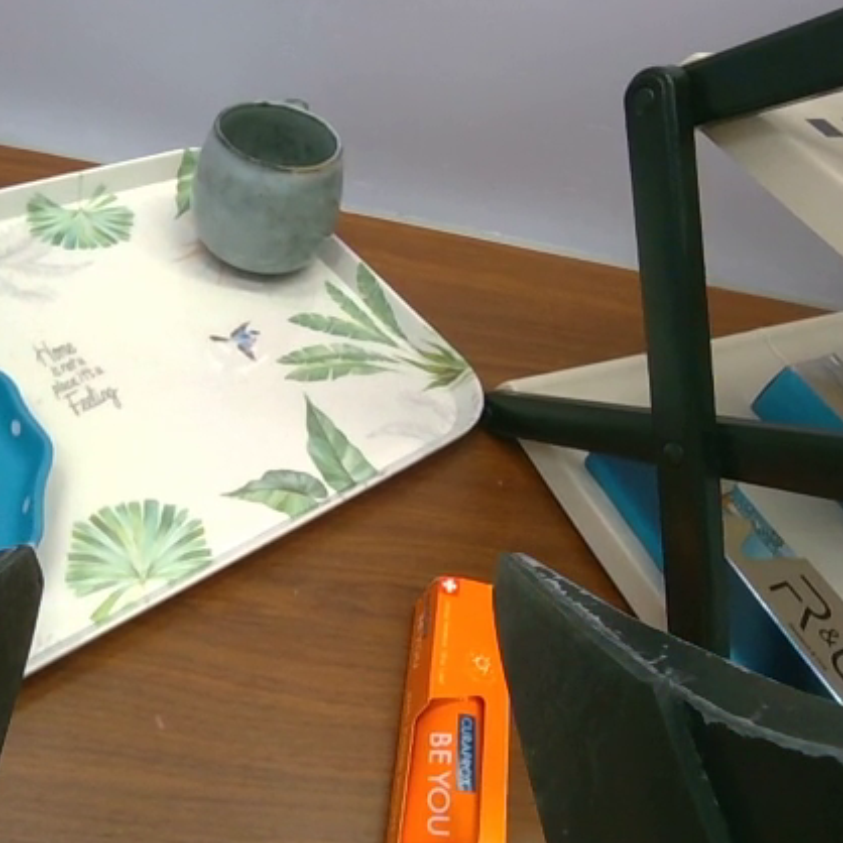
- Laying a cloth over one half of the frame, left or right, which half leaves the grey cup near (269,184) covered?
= left
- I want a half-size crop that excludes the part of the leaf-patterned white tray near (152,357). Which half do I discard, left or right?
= left
